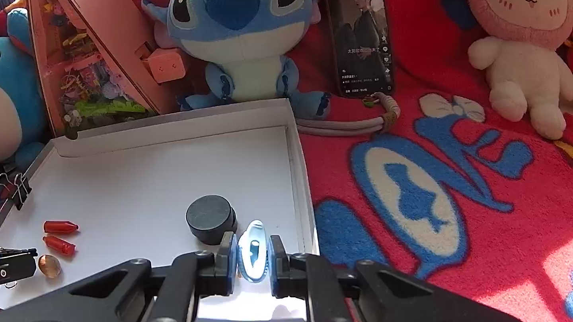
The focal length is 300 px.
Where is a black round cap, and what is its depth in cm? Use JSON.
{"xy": [211, 216], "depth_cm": 20.4}
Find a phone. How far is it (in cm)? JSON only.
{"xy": [355, 2], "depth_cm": 30.0}
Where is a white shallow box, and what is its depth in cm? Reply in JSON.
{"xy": [127, 185], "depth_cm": 27.3}
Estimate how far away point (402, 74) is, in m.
0.334
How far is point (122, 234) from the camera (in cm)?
22.9
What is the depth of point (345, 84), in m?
0.337
